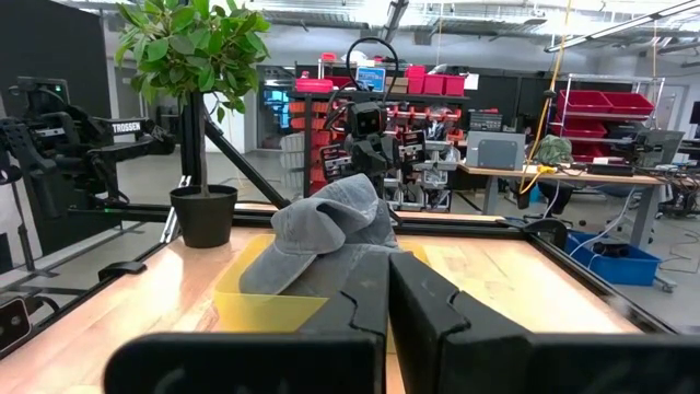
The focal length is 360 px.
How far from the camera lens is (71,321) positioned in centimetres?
41.5

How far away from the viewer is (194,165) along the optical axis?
70.9 centimetres

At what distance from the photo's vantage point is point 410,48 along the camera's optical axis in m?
4.60

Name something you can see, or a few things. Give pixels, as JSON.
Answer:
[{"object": "grey cap", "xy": [327, 236]}]

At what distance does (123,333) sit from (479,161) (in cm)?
213.4

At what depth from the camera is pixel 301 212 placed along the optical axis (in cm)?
36.9

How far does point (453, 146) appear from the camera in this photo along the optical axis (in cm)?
226.8

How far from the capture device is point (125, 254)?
2468 millimetres

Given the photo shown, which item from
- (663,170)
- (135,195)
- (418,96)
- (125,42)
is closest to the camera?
(125,42)

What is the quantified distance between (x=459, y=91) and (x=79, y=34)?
2563mm

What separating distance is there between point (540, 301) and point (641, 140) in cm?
318.5

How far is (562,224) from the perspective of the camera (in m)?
0.74

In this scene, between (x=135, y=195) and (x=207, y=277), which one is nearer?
(x=207, y=277)

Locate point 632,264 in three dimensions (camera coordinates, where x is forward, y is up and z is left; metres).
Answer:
(2.310, -0.435, -1.861)

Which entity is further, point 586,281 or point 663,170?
point 663,170

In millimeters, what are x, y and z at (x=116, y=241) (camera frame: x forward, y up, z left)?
(2681, -327, 1799)

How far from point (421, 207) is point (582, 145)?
7.299ft

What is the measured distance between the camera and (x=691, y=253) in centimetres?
289.5
